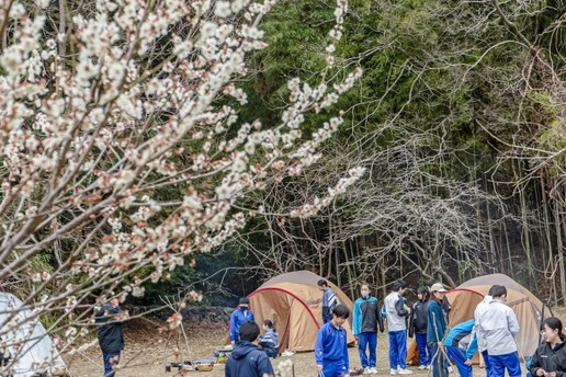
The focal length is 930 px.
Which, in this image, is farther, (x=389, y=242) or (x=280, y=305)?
(x=389, y=242)

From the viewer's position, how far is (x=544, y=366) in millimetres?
8395

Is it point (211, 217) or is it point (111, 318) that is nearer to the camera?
point (211, 217)

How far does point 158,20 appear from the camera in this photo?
10.5ft

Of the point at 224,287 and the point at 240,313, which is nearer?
the point at 240,313

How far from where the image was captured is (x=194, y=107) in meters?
3.15

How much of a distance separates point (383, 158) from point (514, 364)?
37.3 ft

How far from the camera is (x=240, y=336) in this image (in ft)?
26.6

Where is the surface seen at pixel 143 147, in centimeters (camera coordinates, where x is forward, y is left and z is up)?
(324, 48, 14)

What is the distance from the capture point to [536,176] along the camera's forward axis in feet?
74.1

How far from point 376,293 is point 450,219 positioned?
3467mm

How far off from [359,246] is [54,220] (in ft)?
68.5

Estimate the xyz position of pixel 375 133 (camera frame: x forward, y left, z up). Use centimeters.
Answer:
(2193, -219, 130)

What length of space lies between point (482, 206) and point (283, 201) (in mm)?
5806

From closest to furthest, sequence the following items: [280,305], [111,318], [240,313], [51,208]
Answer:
1. [51,208]
2. [111,318]
3. [240,313]
4. [280,305]

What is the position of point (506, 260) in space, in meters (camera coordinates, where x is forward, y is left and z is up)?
(24.70, -6.02, -1.93)

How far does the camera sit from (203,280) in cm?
2404

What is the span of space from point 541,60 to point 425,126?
30.7 ft

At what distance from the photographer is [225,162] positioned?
3.63 meters

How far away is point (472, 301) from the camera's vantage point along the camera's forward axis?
16.1 meters

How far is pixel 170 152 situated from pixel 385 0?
19.0 metres

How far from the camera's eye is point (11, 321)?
3.13 metres

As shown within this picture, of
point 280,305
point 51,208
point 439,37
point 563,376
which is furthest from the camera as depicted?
point 439,37
